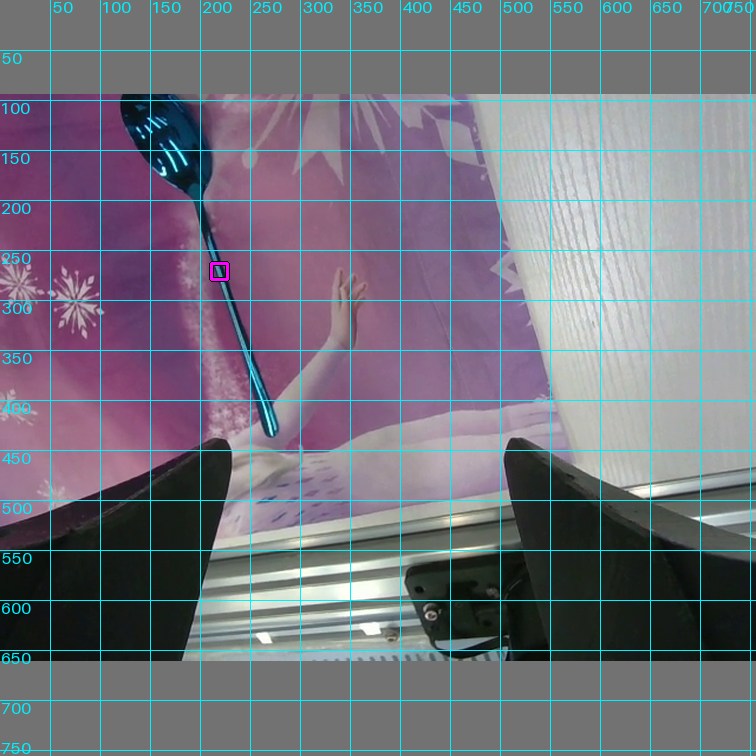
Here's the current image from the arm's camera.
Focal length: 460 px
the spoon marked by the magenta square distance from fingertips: 6.8 inches
